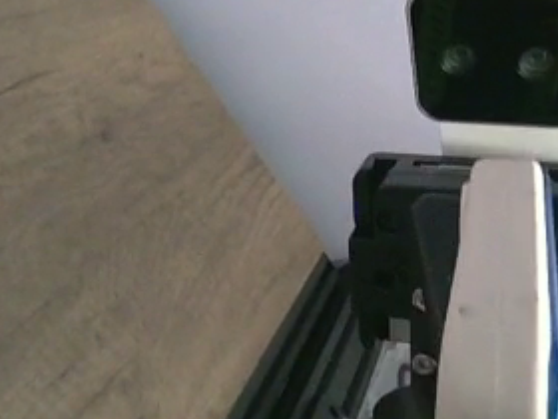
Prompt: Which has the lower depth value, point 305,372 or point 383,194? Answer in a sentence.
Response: Pretty sure it's point 383,194.

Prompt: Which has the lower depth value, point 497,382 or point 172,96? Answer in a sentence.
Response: Pretty sure it's point 497,382.

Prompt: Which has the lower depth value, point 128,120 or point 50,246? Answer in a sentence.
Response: Pretty sure it's point 50,246.

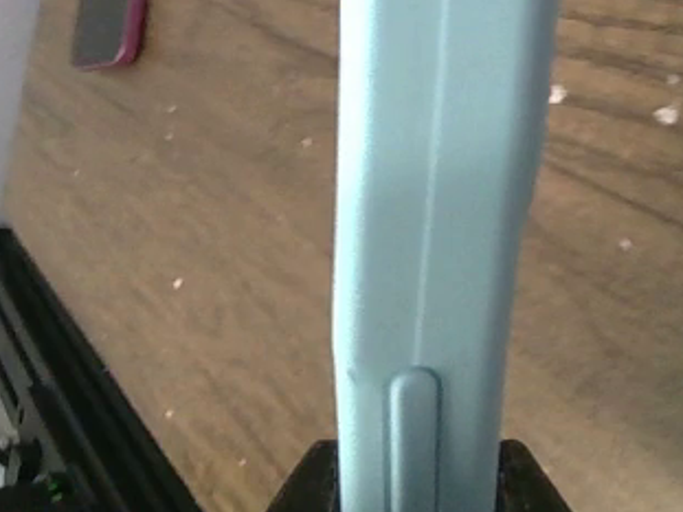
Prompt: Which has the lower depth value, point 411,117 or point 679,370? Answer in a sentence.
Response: Pretty sure it's point 411,117.

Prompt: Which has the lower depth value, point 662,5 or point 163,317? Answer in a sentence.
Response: Pretty sure it's point 662,5.

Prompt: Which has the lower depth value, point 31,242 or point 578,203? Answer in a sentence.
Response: Pretty sure it's point 578,203.

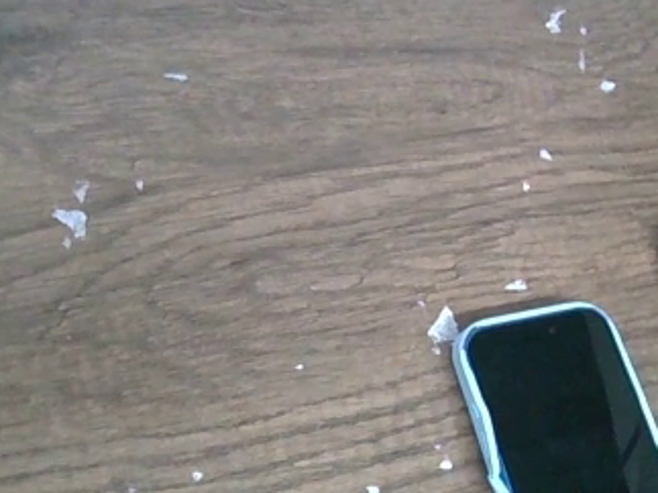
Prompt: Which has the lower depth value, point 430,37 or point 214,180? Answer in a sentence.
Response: Pretty sure it's point 214,180.

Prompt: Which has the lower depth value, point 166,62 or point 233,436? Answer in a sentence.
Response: Pretty sure it's point 233,436.

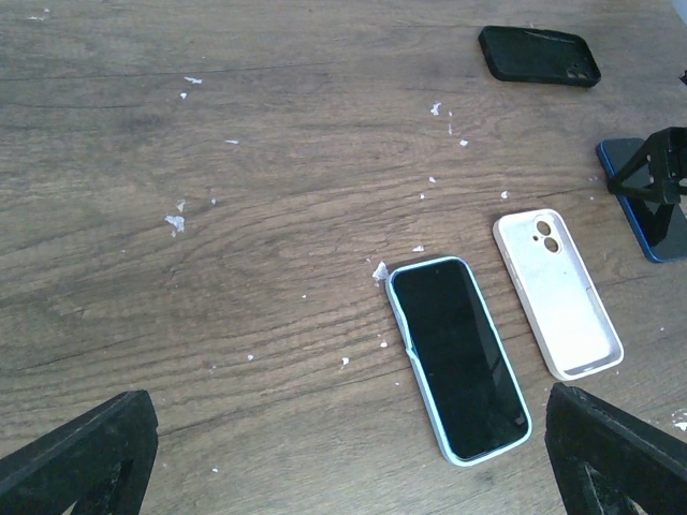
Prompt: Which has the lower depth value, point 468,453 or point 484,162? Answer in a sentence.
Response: Pretty sure it's point 468,453.

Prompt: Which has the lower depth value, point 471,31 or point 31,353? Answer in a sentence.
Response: Pretty sure it's point 31,353.

